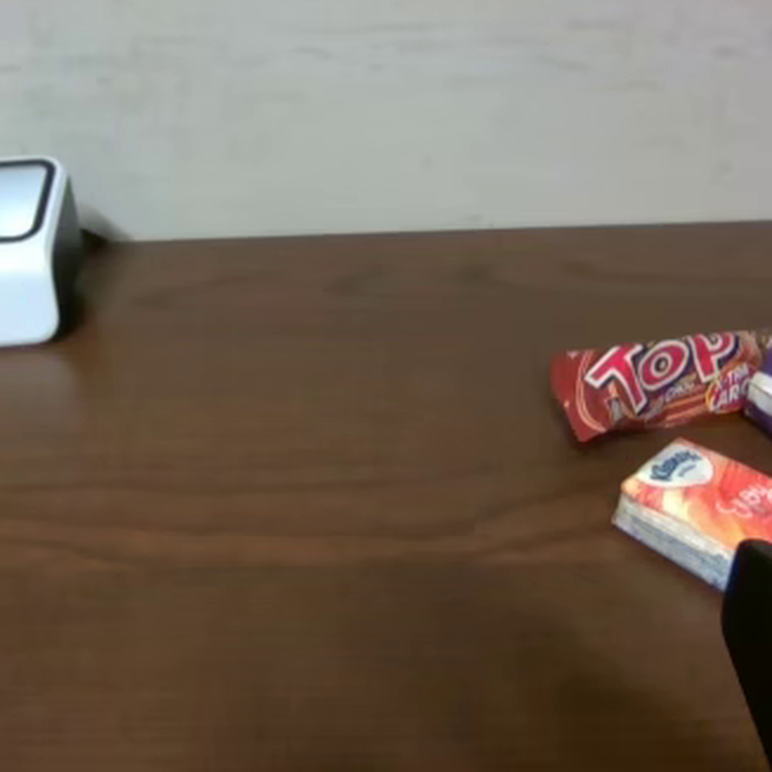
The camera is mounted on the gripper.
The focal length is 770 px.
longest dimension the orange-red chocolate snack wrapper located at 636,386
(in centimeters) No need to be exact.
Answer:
Lengthwise, the orange-red chocolate snack wrapper located at 636,386 comes in at around 10 cm.
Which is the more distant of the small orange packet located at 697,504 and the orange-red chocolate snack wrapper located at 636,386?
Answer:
From the camera's viewpoint, the farther of the small orange packet located at 697,504 and the orange-red chocolate snack wrapper located at 636,386 is the orange-red chocolate snack wrapper.
